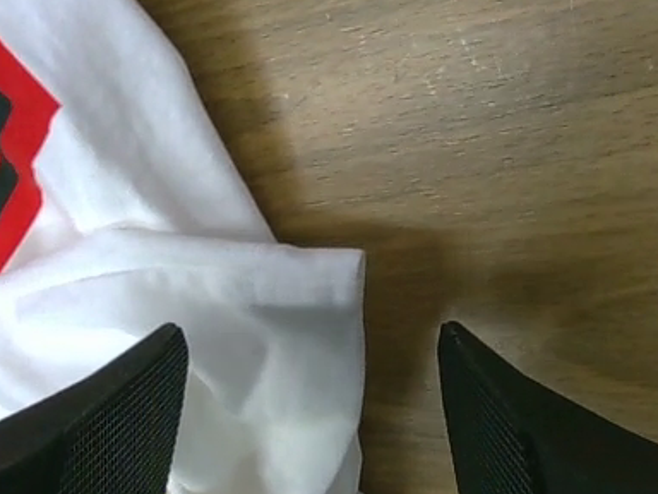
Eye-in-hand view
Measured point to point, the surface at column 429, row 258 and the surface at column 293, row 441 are 5.8 centimetres apart.
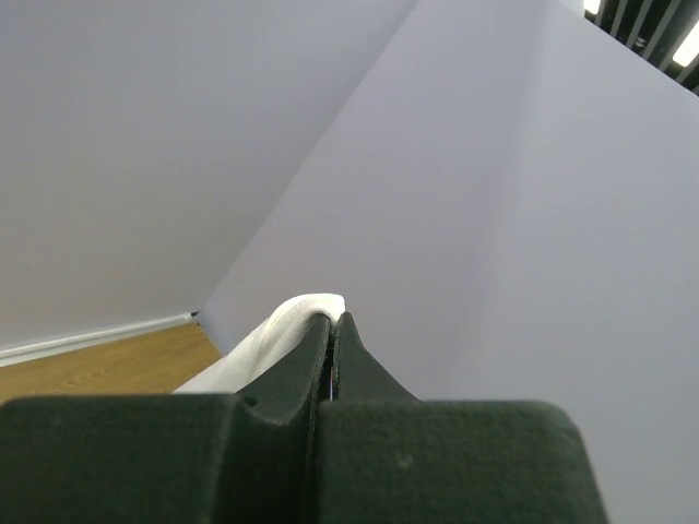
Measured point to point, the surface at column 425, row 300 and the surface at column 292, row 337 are 64.1 centimetres apart.
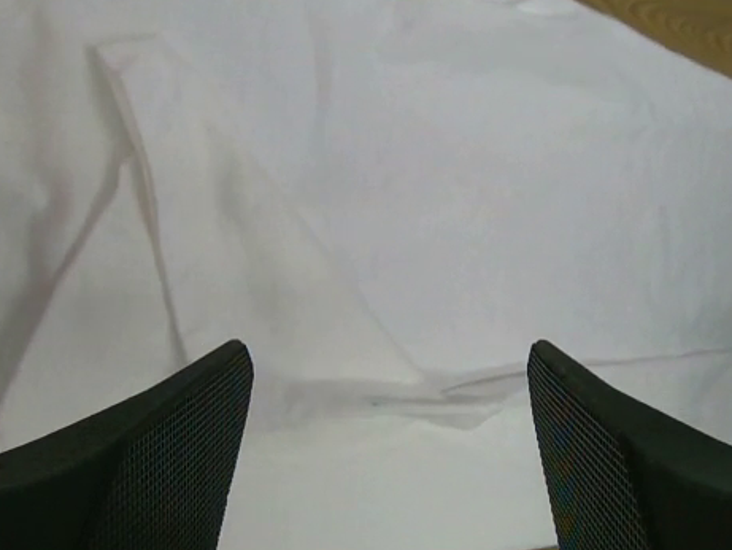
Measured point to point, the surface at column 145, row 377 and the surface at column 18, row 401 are 4.8 centimetres apart.
